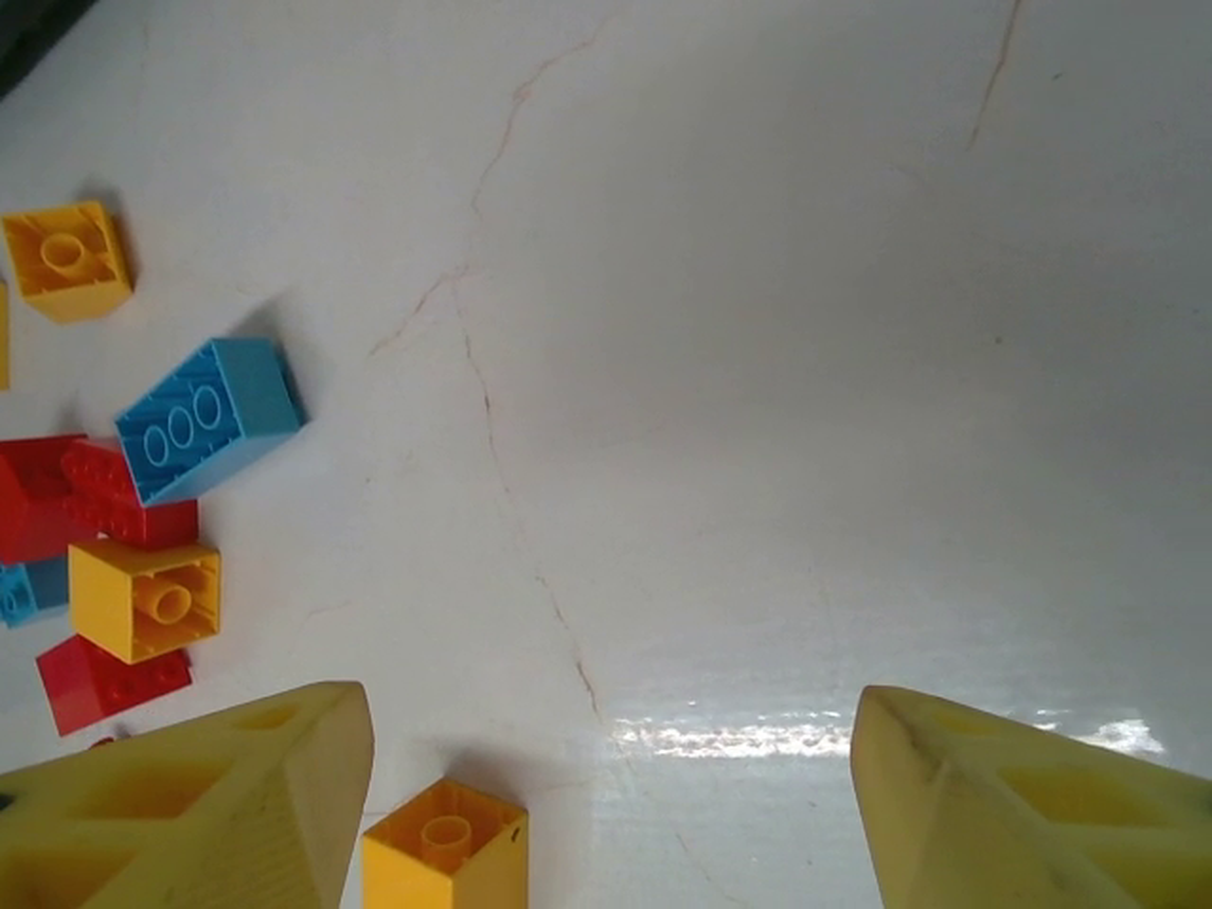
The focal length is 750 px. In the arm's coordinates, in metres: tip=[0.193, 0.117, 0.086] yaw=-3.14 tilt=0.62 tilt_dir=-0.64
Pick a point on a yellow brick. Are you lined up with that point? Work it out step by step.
Yellow brick: at (445, 855)
Going straight down, the gripper lands at: (787, 579)
Error right in the picture ≈ -0.077 m
Error up in the picture ≈ -0.077 m
Picture right, in the arm's axes = (cos(yaw), sin(yaw)) = (cos(-3.14), sin(-3.14)) = (-1.000, -0.002)
Picture up, in the arm's axes = (-sin(yaw), cos(yaw)) = (0.002, -1.000)
Move = error right · picture right + error up · picture up = -0.077 · (-1.000, -0.002) + (-0.077) · (0.002, -1.000) = (0.077, 0.077) m
Target = tip + move = (0.193, 0.117) + (0.077, 0.077) = (0.270, 0.194) m
Distance to move = √(0.077² + 0.077²) = 0.109 m
Lined up (within 0.02 m)? 0.109 ≥ 0.02, so no
